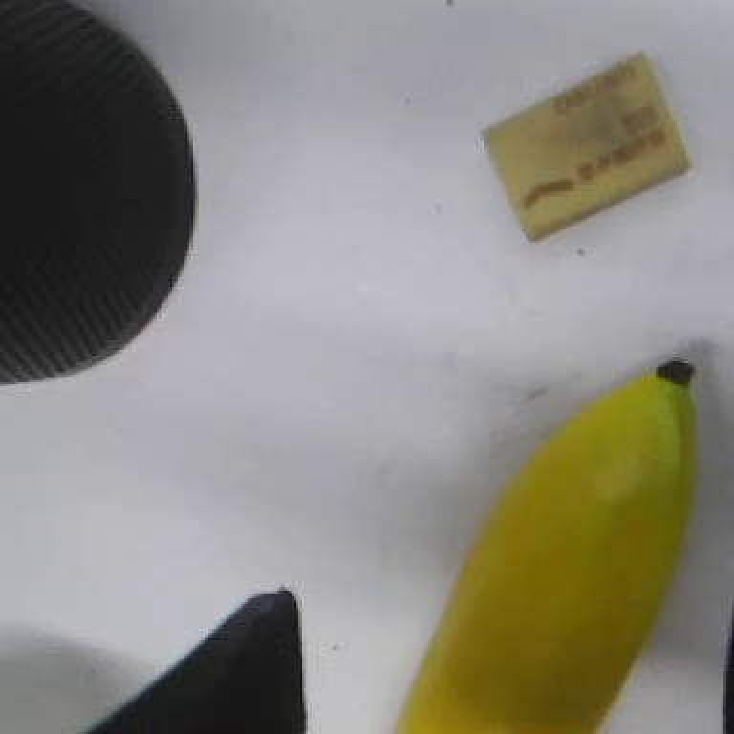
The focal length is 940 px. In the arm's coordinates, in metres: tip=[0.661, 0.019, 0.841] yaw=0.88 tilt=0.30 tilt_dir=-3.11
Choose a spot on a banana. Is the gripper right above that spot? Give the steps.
Banana: at (574, 557)
Spot straight below the gripper: (558, 578)
Offset right in the image ≈ 0.002 m
Offset up in the image ≈ 0.004 m
Image right, in the arm's axes = (cos(yaw), sin(yaw)) = (cos(0.88), sin(0.88)) = (0.637, 0.771)
Image up, in the arm's axes = (-sin(yaw), cos(yaw)) = (-0.771, 0.637)
Move = offset right × image right + offset up × image up = 0.002 × (0.637, 0.771) + 0.004 × (-0.771, 0.637) = (-0.002, 0.004) m
Goal = tip + move = (0.661, 0.019) + (-0.002, 0.004) = (0.659, 0.023) m
Length of the move = √((-0.002)² + 0.004²) = 0.004 m
Lined up (within 0.02 m)? 0.004 < 0.02, so yes
